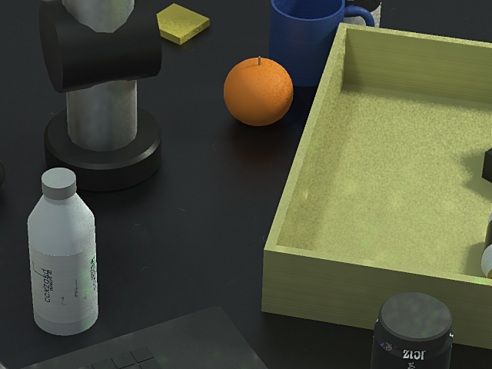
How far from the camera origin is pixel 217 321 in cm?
157.8

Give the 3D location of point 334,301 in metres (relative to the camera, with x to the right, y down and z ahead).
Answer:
(0.081, 0.108, 1.583)

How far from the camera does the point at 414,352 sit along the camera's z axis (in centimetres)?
143.2

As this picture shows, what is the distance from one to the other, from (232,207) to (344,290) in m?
0.206

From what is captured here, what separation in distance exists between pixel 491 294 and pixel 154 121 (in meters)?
0.434

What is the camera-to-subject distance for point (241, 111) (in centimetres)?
181.2

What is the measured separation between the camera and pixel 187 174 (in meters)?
1.774

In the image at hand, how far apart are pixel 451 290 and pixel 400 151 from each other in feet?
0.972

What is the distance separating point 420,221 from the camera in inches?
67.63

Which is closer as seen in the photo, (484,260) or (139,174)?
(484,260)

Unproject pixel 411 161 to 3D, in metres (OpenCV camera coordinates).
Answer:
(0.173, -0.024, 1.796)

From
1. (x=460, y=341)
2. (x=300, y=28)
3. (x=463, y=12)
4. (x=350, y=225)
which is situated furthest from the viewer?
(x=463, y=12)

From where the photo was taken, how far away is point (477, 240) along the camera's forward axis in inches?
66.76

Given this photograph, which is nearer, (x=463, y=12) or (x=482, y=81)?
(x=482, y=81)

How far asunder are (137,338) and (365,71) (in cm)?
48.6

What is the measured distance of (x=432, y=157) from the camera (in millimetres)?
1802

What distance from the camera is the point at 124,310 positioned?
160.5 centimetres

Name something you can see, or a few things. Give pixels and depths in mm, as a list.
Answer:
- tile (180, 23): 1989 mm
- bottle (62, 257): 1520 mm
